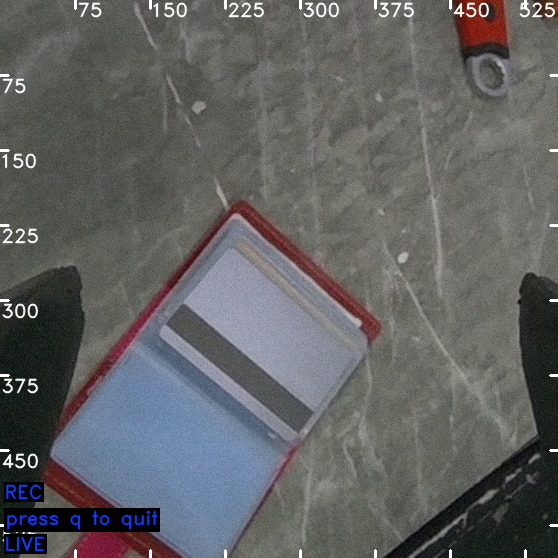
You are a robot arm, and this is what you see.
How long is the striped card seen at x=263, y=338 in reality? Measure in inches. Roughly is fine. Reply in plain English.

Roughly 3 in at its longest.

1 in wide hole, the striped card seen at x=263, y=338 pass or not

no

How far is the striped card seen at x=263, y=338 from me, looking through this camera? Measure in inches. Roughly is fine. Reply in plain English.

The striped card seen at x=263, y=338 sits about 14 in away.

